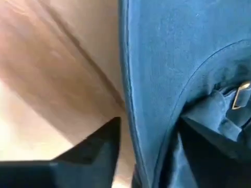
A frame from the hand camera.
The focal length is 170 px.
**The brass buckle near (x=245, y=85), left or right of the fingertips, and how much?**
Estimate: 0.066 m to the right.

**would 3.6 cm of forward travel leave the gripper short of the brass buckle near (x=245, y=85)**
No.

